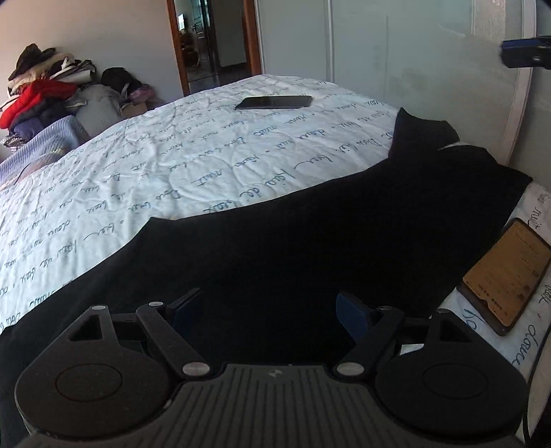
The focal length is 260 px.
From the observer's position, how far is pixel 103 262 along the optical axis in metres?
0.22

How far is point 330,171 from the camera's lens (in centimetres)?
31.6

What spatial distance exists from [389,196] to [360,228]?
0.06m

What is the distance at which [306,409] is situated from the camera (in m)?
0.04

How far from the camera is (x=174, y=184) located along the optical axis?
0.33 meters

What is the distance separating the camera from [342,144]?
359mm

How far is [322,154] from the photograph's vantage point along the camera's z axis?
0.34 metres

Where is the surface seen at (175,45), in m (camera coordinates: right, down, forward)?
(-0.946, -1.711, 1.952)

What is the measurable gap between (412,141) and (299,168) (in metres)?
0.19

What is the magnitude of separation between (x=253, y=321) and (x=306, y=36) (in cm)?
122.1

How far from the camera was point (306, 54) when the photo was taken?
3.408 ft

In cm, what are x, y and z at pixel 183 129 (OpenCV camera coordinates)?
(-17.9, -18.4, 46.9)

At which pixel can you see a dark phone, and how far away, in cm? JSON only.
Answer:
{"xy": [274, 102], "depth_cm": 52.2}

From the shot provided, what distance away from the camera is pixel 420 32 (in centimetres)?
50.7

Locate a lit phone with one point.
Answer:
(507,277)

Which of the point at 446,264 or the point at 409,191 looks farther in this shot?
the point at 409,191

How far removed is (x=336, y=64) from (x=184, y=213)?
93.6cm

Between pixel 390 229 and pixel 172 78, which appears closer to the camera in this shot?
pixel 390 229

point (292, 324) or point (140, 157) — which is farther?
point (140, 157)
